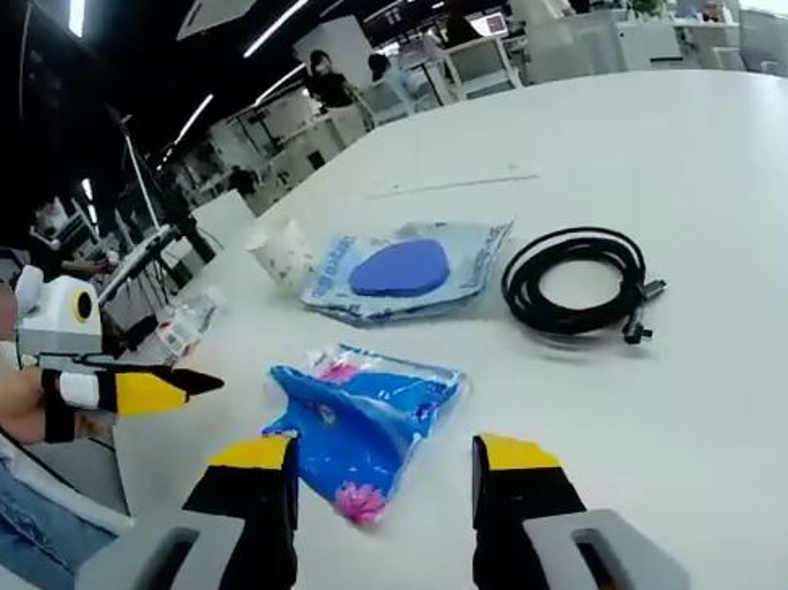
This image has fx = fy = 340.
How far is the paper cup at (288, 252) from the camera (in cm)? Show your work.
Real span ≈ 5.9 cm
Edge pixels: (267, 270), (306, 239)
Span in the image = √((306 − 267)² + (270 − 239)²) = 50 px
Distance from the camera = focal length × real span / span in the image = 340 × 5.9 / 50 = 40.1 cm
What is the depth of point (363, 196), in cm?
60.1
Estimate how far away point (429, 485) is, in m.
0.165
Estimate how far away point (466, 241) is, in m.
0.311
